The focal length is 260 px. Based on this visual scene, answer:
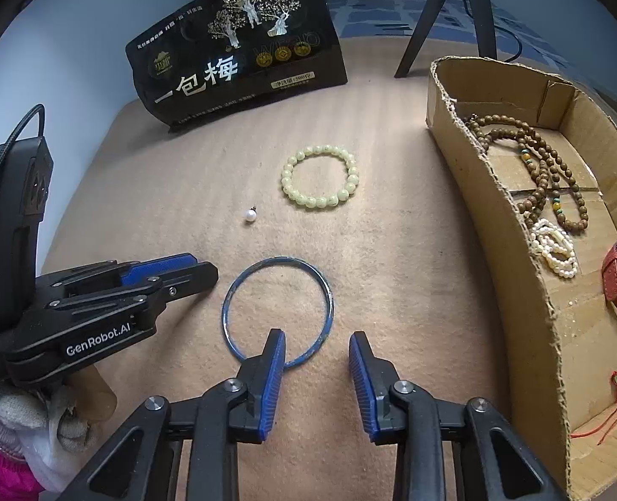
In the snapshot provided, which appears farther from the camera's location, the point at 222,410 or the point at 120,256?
the point at 120,256

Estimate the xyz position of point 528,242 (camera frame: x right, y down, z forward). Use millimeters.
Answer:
(76, -5, 67)

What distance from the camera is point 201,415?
0.06 m

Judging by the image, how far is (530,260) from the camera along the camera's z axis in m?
0.07

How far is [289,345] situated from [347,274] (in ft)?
0.17

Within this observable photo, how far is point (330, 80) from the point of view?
9.48 inches

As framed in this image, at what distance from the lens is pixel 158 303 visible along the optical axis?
0.384 feet

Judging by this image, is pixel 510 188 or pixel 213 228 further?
pixel 213 228

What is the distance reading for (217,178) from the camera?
0.726ft

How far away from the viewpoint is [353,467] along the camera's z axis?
0.331 feet

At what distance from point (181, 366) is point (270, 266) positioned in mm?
95

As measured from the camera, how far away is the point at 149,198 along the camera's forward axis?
24.5cm

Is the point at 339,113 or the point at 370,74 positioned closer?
the point at 339,113

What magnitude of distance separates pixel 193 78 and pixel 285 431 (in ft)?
1.09

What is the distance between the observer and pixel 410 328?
0.416 feet

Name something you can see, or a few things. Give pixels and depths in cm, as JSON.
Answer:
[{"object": "box", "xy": [524, 279], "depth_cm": 7.4}, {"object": "black snack bag", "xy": [235, 54], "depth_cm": 21.1}]

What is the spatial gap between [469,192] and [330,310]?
0.347 feet

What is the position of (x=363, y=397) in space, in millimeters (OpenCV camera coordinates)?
(19, 52, 80)
